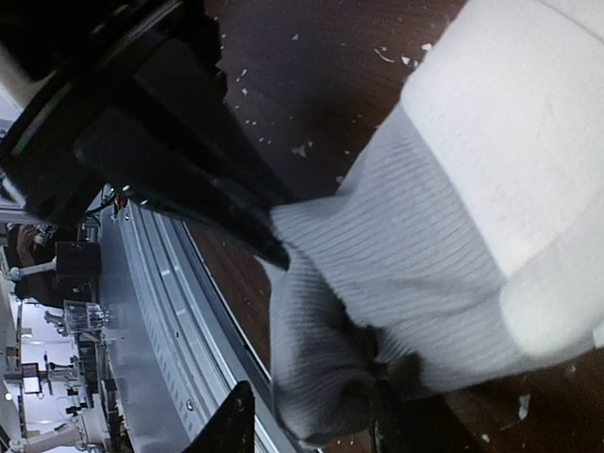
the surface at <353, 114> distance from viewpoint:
12.2 centimetres
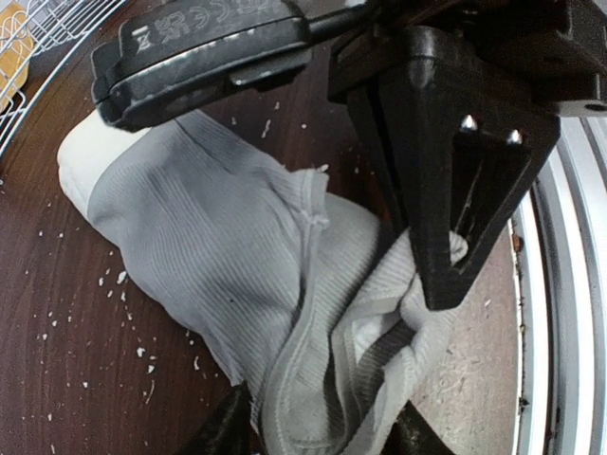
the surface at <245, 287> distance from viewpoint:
10.4 centimetres
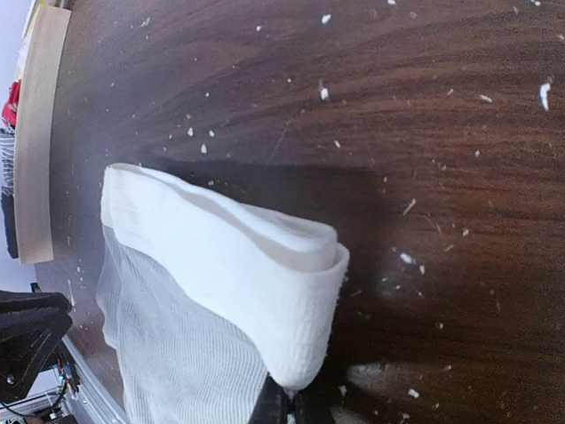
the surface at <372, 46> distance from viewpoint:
7.4 centimetres
